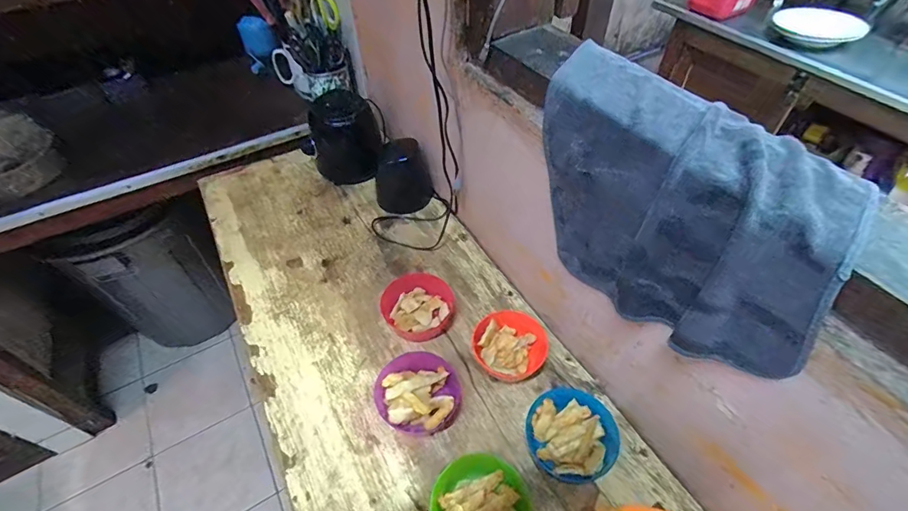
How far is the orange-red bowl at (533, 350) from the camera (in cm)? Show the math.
Edges: (470, 346), (549, 346)
Real span ≈ 11.9 cm
Apparent span = 549 - 470 = 79 px
Focal length ≈ 430 px
Depth = focal length * real span / apparent span = 430 * 11.9 / 79 = 64.8 cm
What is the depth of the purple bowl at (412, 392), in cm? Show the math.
Edges: (373, 392), (462, 392)
Real span ≈ 12.6 cm
Apparent span = 462 - 373 = 89 px
Depth = focal length * real span / apparent span = 430 * 12.6 / 89 = 60.9 cm
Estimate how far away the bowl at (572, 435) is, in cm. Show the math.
Edges: (572, 387), (572, 484)
Real span ≈ 12.9 cm
Apparent span = 484 - 387 = 97 px
Depth = focal length * real span / apparent span = 430 * 12.9 / 97 = 57.2 cm
